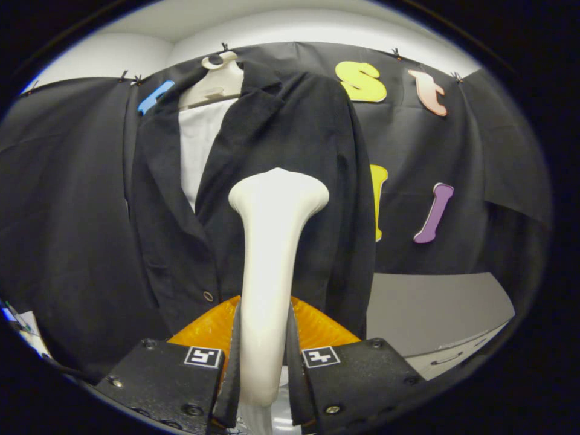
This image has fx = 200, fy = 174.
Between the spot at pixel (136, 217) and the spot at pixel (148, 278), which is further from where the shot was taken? spot at pixel (148, 278)
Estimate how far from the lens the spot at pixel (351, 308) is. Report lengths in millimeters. 275
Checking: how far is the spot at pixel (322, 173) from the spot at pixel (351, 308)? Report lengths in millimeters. 243
